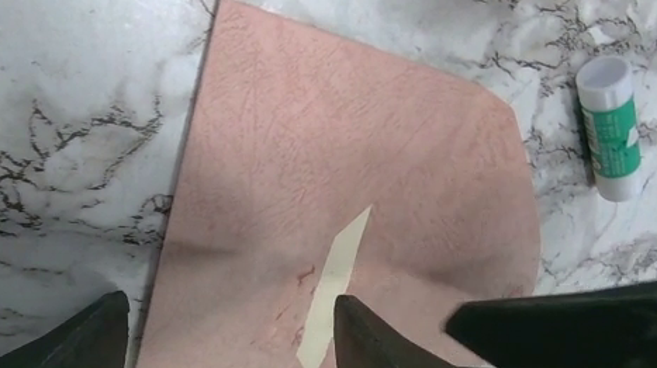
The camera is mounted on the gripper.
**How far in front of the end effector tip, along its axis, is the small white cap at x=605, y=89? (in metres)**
0.107

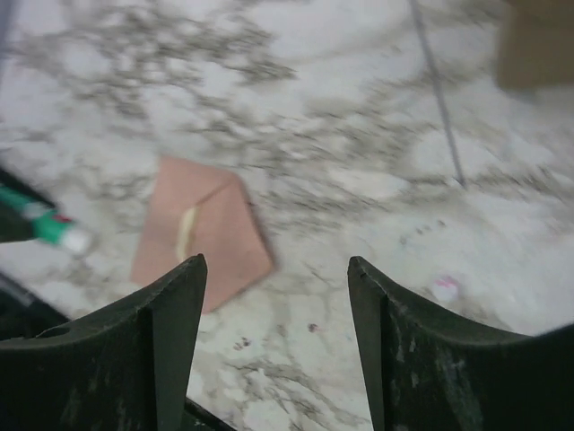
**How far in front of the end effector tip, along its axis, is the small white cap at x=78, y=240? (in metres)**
0.040

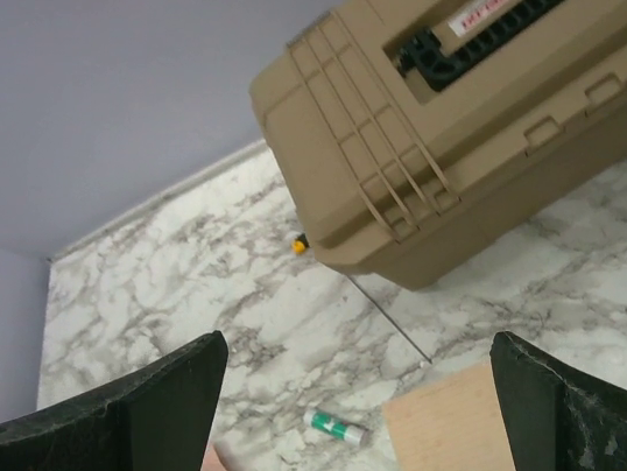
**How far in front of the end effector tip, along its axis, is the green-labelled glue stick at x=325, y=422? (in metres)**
0.138

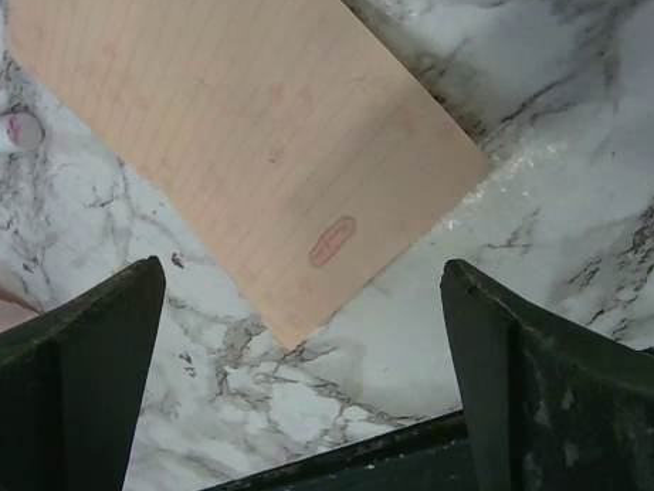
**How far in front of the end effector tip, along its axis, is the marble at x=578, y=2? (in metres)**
0.062

